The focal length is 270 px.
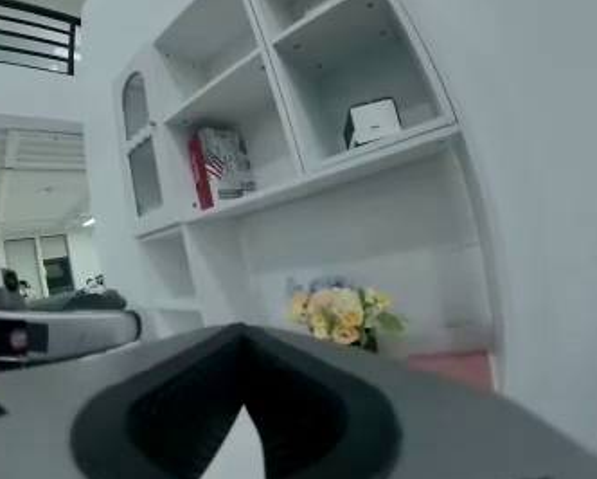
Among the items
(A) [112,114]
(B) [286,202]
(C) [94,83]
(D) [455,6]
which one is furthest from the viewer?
(C) [94,83]

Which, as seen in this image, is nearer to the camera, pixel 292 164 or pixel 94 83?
pixel 292 164

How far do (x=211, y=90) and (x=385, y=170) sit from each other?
0.509 meters

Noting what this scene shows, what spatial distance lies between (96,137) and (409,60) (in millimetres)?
1877

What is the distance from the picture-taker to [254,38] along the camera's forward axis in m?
0.769

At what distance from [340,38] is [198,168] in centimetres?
53.9

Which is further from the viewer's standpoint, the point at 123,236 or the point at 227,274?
the point at 123,236

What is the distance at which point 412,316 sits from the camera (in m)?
0.723

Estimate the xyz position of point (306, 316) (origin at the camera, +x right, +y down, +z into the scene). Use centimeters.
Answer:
(1.8, 15.5, 55.5)

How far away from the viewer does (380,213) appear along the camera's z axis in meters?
0.723

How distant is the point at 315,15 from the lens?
1.465 ft

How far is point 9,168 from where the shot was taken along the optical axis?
1.813 meters

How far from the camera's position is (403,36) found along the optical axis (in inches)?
19.50

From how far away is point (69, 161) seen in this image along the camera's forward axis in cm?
222.1

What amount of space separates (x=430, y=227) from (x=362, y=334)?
0.319 meters

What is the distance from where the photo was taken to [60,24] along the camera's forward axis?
4.775ft

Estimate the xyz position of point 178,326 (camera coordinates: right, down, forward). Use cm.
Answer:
(-42.7, 33.2, 93.2)

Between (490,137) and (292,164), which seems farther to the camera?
(292,164)

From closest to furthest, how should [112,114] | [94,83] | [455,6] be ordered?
[455,6] → [112,114] → [94,83]

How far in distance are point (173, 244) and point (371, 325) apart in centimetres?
78.1

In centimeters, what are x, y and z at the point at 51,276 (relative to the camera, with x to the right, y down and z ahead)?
(-441.2, 84.7, 378.1)

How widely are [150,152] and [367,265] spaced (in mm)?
751

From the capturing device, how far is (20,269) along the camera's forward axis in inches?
147.27
